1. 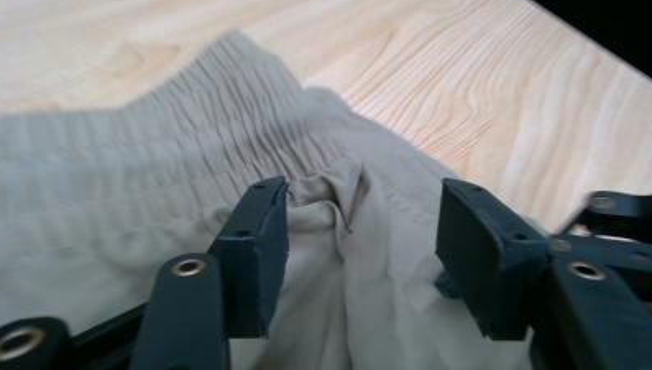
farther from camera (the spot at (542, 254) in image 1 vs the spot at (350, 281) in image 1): The spot at (350, 281) in image 1
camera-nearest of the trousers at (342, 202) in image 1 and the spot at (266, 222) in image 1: The spot at (266, 222) in image 1
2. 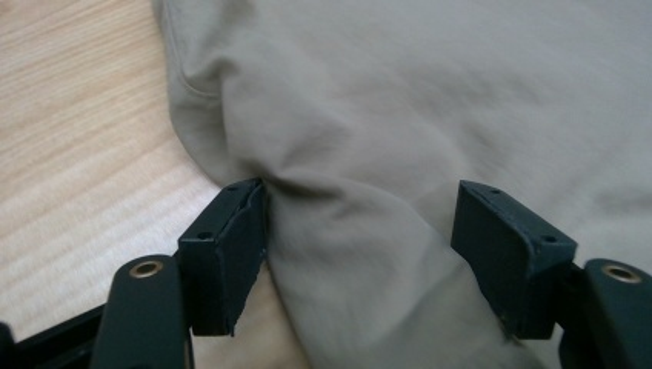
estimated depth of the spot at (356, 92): 0.12m
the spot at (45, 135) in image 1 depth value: 0.15m
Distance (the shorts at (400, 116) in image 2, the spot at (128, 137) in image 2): 0.10m
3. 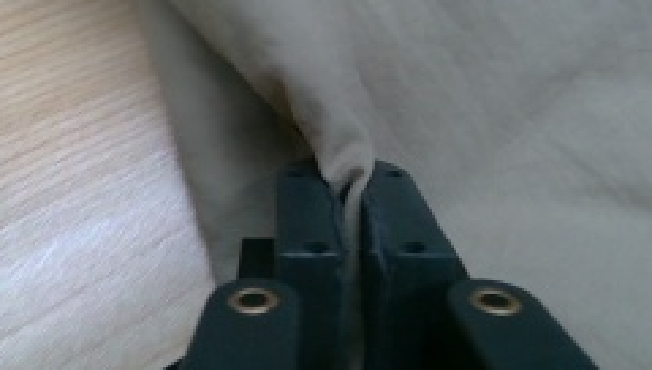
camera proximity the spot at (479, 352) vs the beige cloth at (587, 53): The spot at (479, 352)
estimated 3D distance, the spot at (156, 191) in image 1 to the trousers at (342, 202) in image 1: 0.08m
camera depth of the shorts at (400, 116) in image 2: 0.11m
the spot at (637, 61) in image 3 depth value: 0.13m
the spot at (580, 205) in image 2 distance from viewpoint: 0.10m
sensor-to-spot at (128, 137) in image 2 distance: 0.12m
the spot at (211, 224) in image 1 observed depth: 0.15m
